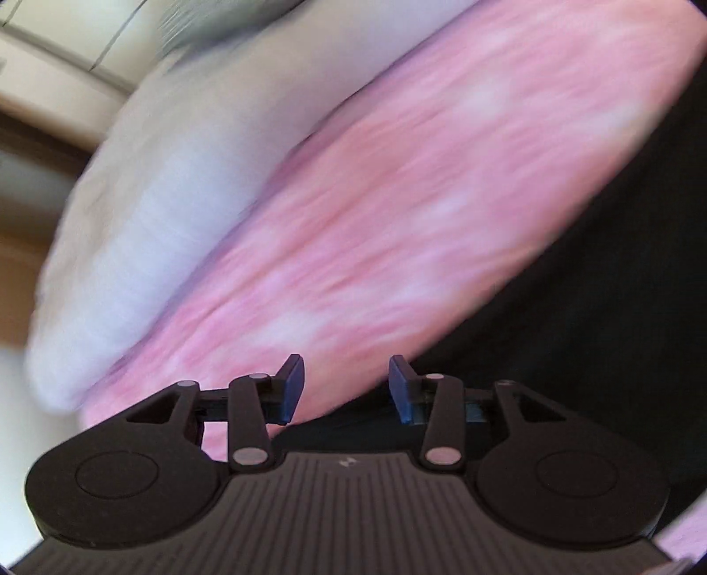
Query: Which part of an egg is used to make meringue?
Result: The egg white
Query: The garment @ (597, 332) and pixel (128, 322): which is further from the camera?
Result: Pixel (128, 322)
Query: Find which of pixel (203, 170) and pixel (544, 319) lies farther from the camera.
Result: Pixel (203, 170)
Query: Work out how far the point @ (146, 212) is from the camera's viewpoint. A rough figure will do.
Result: 27 centimeters
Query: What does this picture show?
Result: It shows a two-fingered gripper above pink and white bedding with a piece of black fabric lying on it.
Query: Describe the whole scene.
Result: A black gripper with two fingers is held over soft bedding with a blotchy pink and white pattern. A large piece of black fabric lies on the bedding to the right, and a long, puffy white shape runs along the far side. The background is blurry.
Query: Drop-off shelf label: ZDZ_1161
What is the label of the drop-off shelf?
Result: ZDZ_1161
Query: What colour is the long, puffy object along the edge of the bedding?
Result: The long, puffy object is white.
